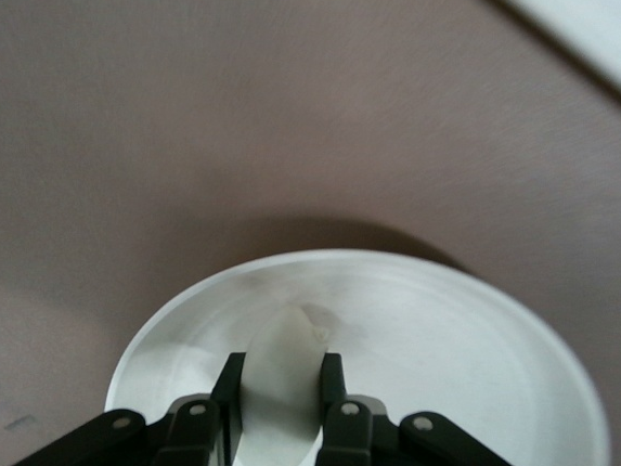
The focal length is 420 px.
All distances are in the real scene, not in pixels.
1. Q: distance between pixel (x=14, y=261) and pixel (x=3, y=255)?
0.5 centimeters
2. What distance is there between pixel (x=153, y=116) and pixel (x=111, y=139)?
1.9 centimeters
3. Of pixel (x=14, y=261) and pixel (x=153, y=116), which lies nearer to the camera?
pixel (x=153, y=116)
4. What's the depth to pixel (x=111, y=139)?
15.4 centimeters
